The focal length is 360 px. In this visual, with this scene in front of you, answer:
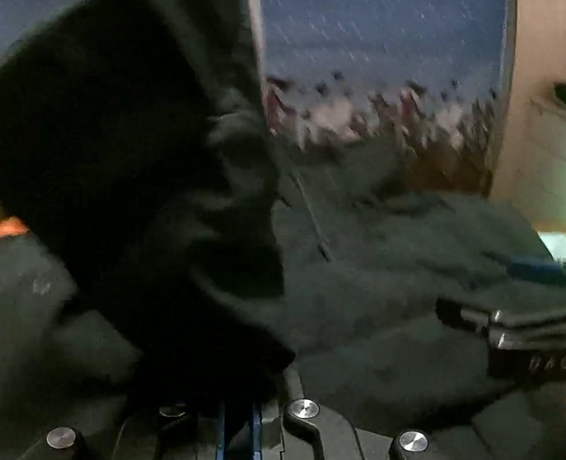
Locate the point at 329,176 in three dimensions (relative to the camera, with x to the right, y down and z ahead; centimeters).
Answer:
(5.2, -5.9, 39.2)

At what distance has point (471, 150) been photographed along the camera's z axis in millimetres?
955

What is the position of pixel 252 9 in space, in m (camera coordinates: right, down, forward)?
(-0.050, -0.478, 0.674)

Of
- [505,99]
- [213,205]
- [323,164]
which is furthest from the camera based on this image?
[505,99]

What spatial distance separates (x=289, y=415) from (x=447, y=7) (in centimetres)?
98.3

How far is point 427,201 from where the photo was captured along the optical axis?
1.302 ft

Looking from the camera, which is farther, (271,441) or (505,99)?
(505,99)

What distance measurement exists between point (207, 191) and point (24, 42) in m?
0.044

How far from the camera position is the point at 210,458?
6.5cm

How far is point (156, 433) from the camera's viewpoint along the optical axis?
6.6 centimetres

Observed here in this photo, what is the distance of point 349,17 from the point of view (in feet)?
2.315

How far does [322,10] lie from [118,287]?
81.3cm

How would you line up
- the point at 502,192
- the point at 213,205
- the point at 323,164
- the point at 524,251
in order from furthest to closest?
the point at 502,192
the point at 323,164
the point at 524,251
the point at 213,205

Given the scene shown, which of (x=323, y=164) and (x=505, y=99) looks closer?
(x=323, y=164)

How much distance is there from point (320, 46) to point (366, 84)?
0.141 meters

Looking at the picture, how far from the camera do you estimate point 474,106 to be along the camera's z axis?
88.0cm

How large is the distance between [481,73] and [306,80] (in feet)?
1.736

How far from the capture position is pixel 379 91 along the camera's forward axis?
79.8cm

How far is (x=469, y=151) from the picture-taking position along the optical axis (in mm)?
954

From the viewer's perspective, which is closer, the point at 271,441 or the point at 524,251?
the point at 271,441

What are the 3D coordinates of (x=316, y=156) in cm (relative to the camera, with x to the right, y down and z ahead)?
(4.1, -8.9, 42.7)

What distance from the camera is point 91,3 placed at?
0.045 meters

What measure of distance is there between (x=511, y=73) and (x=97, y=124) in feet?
3.945
